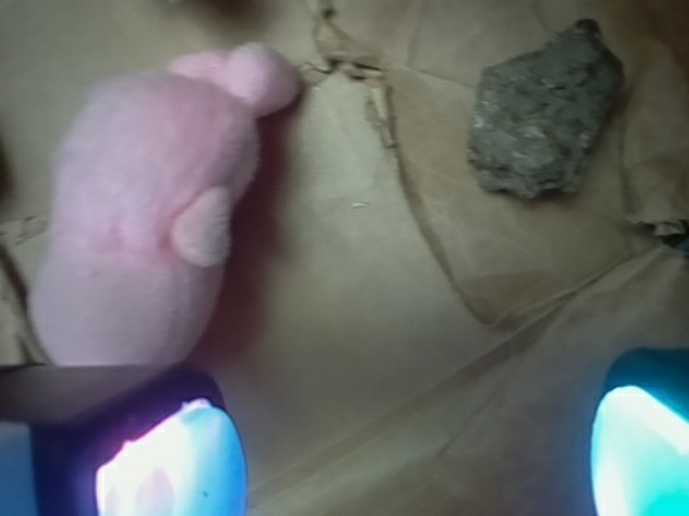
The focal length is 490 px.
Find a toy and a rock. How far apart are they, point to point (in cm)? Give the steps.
Toy: pixel (155, 158), depth ~ 9.0 cm
Rock: pixel (543, 102), depth ~ 10.9 cm
Gap across the image ~ 7.9 cm
Depth gap = 10.9 - 9.0 = 1.9 cm
Total distance = sqrt(gap across the image**2 + depth gap**2) = sqrt(7.9**2 + 1.9**2) = 8.1 cm
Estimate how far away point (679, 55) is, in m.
0.120
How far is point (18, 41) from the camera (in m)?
0.127
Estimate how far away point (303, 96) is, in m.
0.130
